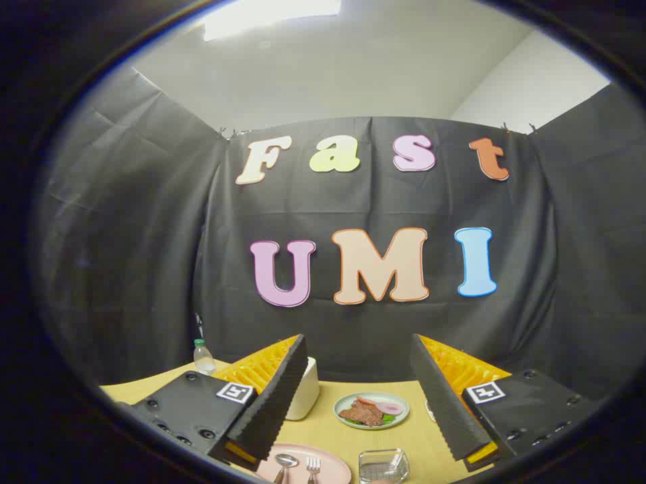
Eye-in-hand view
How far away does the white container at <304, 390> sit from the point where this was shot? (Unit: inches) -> 17in
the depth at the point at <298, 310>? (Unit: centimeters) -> 83cm
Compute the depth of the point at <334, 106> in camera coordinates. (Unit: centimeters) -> 132cm
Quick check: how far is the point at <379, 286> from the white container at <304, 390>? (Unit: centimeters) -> 49cm
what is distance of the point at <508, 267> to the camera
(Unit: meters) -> 0.63m
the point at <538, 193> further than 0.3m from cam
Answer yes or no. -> Yes
